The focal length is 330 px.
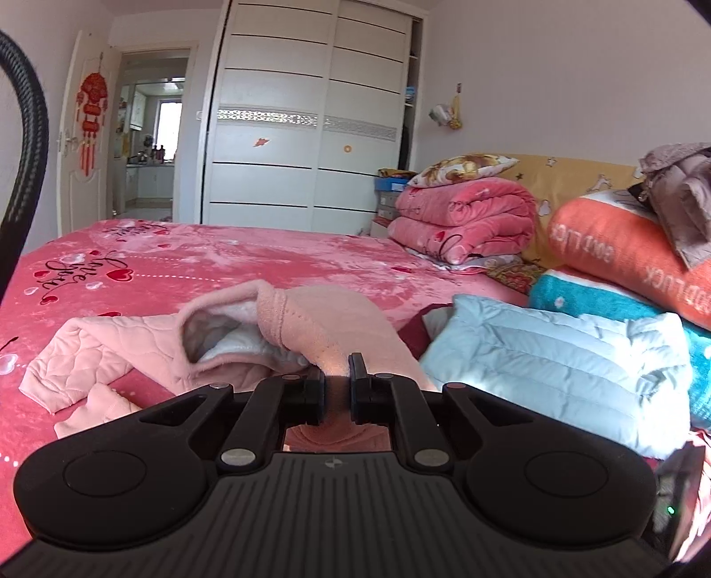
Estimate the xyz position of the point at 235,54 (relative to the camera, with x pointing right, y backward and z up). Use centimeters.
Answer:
(-78.5, -195.6, 171.8)

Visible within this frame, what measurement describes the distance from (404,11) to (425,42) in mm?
325

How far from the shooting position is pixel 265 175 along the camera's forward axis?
2.38 m

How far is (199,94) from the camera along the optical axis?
231.5 centimetres

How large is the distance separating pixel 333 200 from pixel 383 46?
1.39m

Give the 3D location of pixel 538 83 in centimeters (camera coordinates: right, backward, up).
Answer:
(94.7, -115.1, 95.6)

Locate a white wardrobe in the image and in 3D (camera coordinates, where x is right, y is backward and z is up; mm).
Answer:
[310, 134], at (-226, -2346, 1141)

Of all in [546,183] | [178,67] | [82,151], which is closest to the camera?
[546,183]

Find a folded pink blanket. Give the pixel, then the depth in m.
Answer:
(462,222), 1.206 m

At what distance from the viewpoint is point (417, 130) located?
2421mm

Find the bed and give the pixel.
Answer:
(221, 262)

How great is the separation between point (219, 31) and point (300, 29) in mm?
625

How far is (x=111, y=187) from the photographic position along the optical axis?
233.2cm

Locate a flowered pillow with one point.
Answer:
[462, 168]

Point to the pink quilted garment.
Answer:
(310, 319)

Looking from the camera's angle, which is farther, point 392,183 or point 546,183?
point 392,183

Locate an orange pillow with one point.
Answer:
(622, 249)

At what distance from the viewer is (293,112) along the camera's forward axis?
2250mm

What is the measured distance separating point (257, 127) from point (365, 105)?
855mm

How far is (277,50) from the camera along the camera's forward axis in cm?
201.7

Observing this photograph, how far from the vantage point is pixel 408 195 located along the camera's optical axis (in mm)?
1566

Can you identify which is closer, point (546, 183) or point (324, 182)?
point (546, 183)

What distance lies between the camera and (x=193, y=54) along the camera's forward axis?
7.201ft
